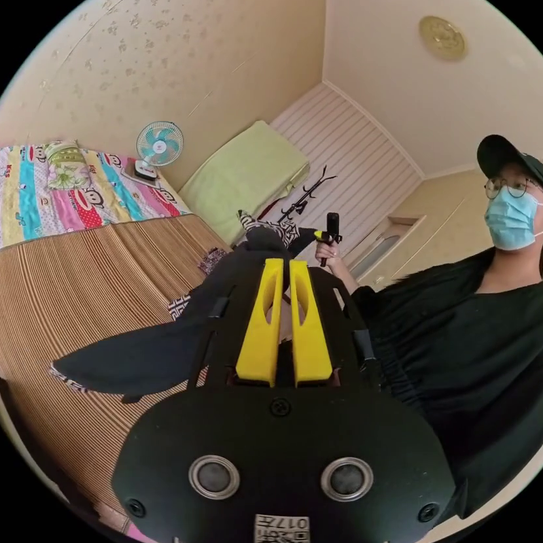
<question>What's the range from the camera to point (349,192), in m?</question>
<answer>2.25 m</answer>
<question>What's the range from the camera to point (220,205), in m?</question>
<answer>2.14 m</answer>
<question>What's the range from the camera to point (294,190), in m?</question>
<answer>2.35 m</answer>
<question>What's the range from the camera to point (379,132), in m?</question>
<answer>1.94 m</answer>
<question>What's the range from the camera to point (282,170), in m?</question>
<answer>2.08 m</answer>
